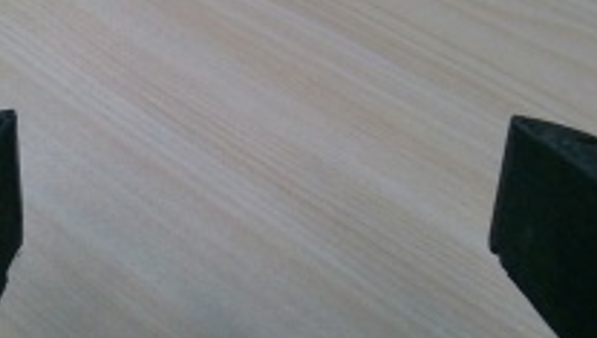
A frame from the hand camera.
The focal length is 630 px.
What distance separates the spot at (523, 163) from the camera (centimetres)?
about 8.7 cm

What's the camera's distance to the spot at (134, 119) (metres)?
about 0.163 m

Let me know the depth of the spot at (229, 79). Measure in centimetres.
about 17.9 cm

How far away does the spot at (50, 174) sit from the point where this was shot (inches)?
about 5.8 in

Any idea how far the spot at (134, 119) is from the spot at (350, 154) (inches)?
about 2.3 in

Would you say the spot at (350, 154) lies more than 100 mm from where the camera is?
yep

